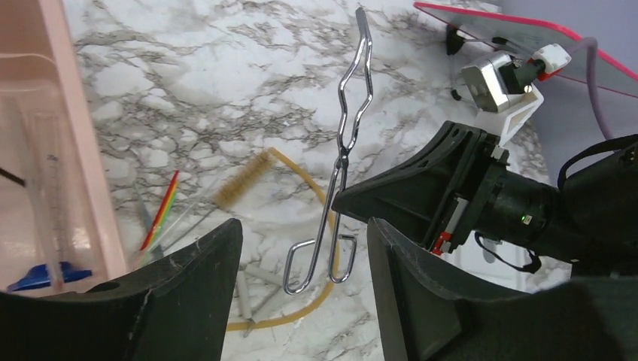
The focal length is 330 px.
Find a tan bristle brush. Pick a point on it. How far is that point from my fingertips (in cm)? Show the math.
Where the fingertips would meet: at (306, 225), depth ≈ 14.9 cm
Tan bristle brush: at (235, 187), depth ≈ 40.6 cm
Forward = object depth − fingertip depth = 40.6 − 14.9 = 25.7 cm
Right of the fingertips ≈ -10.0 cm
Down from the fingertips ≈ -1.5 cm
Distance = √(forward² + right² + down²) = √(25.7² + (-10.0)² + (-1.5)²) = 27.6 cm
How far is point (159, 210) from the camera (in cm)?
35.3
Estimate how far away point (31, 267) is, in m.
0.30
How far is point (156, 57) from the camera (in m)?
0.39
